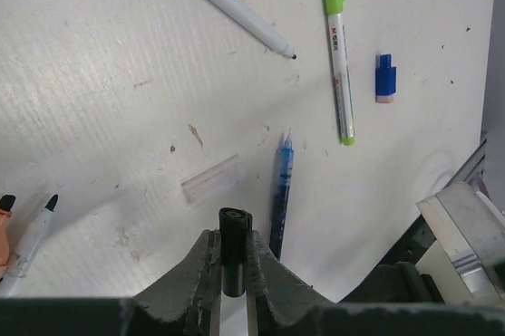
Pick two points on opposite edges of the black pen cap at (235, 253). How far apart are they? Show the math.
Actual span ≈ 3.9 cm
Opposite edges: (235, 208), (235, 297)
Span in the image = 297 − 208 = 89 px
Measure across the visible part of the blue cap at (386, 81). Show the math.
Actual span ≈ 4.0 cm
Opposite edges: (386, 53), (386, 102)
Span in the image = 102 − 53 = 49 px
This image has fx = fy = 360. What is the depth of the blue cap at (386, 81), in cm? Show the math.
Depth = focal length × actual span / span in the image = 360 × 4.0 / 49 = 29.4 cm
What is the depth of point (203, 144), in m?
0.201
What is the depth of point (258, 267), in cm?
10.0
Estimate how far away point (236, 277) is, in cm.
14.7
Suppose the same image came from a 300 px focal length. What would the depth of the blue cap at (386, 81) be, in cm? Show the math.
Depth = focal length × actual span / span in the image = 300 × 4.0 / 49 = 24.5 cm
